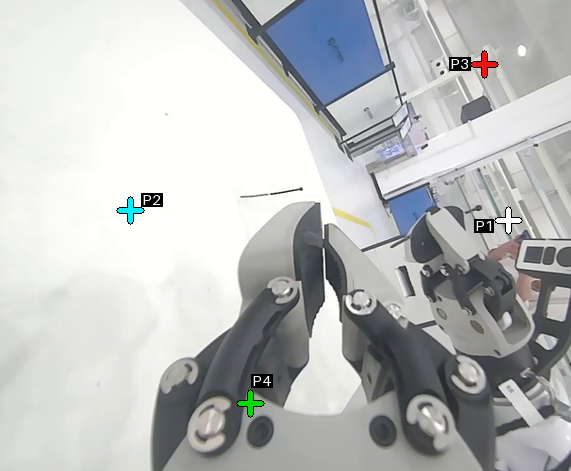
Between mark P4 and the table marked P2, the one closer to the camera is mark P4.
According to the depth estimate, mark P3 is 12 ft from the camera.
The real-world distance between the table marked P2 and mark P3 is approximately 16 ft.
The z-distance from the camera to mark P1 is 13 ft.
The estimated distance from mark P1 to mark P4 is 16 ft.
